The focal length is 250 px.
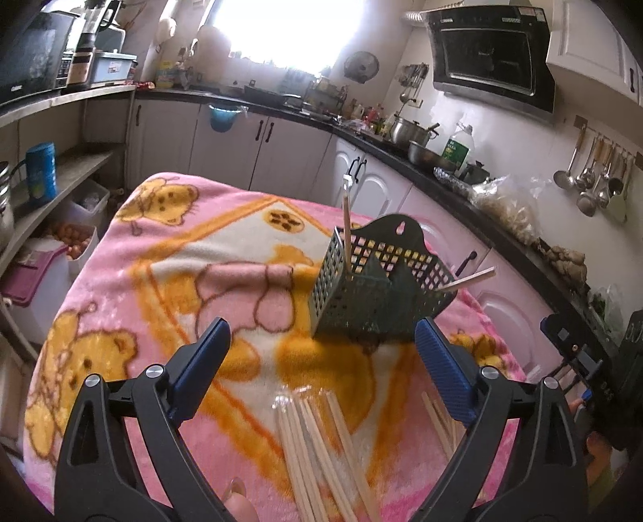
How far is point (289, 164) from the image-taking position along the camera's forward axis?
58.39 inches

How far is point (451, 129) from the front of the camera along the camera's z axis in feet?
4.105

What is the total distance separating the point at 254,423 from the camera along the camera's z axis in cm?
19.2

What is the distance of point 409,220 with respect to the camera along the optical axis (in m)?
0.315

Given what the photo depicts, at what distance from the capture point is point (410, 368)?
0.309 meters

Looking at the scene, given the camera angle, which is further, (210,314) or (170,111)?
(170,111)

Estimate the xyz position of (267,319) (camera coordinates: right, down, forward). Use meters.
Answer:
(-0.069, 0.081, 0.307)

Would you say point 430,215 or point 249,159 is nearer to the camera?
point 430,215

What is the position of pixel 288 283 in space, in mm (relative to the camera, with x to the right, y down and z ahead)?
(-48, 41, 365)

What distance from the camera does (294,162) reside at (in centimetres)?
148.8

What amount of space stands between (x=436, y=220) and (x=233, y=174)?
47.45 inches

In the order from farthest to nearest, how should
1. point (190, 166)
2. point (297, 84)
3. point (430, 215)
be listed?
point (297, 84)
point (190, 166)
point (430, 215)

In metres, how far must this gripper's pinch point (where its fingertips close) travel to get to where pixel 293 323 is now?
0.196

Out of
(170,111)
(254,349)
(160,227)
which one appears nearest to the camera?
(254,349)

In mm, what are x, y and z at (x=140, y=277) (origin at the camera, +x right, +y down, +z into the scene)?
(-244, 28, 270)

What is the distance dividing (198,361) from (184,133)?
1.491 meters

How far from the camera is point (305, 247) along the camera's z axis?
18.42 inches

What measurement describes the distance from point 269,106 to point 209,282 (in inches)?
56.26

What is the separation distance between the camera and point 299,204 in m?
0.630

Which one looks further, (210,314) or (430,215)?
(430,215)

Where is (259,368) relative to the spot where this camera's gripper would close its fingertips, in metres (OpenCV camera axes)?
(-0.067, 0.087, 0.112)

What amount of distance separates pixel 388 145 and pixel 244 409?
119.3 cm

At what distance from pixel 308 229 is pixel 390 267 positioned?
0.234m

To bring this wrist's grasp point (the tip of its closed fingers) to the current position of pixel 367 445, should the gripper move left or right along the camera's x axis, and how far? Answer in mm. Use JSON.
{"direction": "right", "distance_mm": 49}

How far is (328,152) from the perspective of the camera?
1.475m

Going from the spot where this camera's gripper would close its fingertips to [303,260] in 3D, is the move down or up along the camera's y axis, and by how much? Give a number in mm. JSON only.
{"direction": "up", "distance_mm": 28}

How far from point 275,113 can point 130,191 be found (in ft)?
3.395
